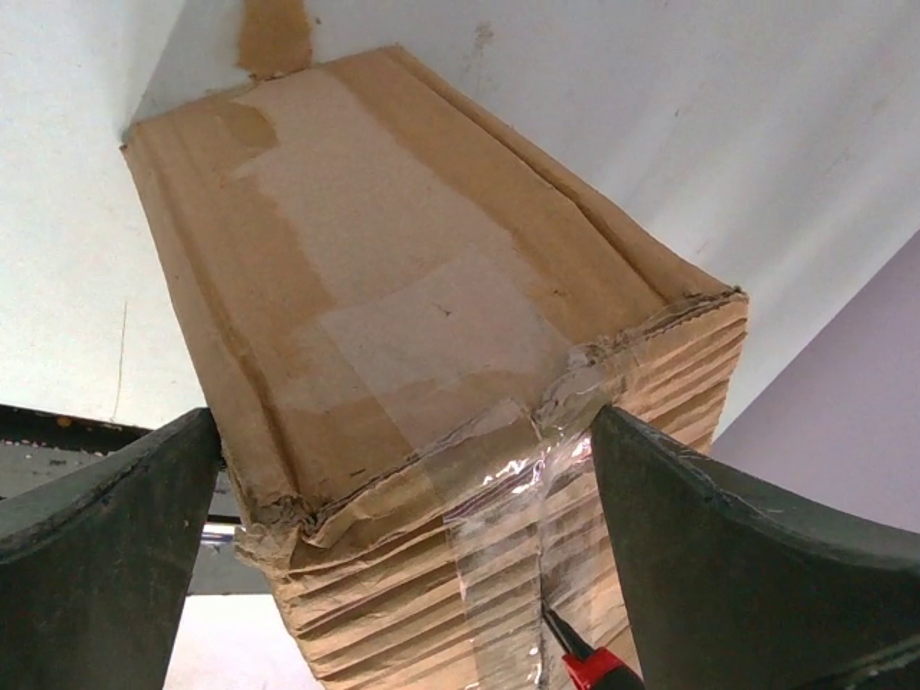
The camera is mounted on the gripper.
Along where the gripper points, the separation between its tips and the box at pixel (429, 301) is 26 mm.
